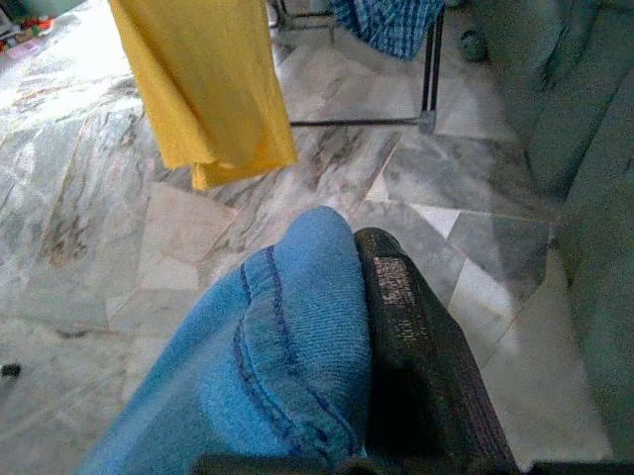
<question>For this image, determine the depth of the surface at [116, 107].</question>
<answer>144.9 cm</answer>
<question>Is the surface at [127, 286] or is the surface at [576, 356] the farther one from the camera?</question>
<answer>the surface at [127, 286]</answer>
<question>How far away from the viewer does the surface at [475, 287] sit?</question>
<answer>88.7 cm</answer>
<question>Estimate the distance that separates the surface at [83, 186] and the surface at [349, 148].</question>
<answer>81.4 cm</answer>
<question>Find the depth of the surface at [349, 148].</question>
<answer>118.3 cm</answer>
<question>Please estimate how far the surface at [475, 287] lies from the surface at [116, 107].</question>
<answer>134.9 cm</answer>
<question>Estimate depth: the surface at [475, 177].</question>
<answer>106.7 cm</answer>
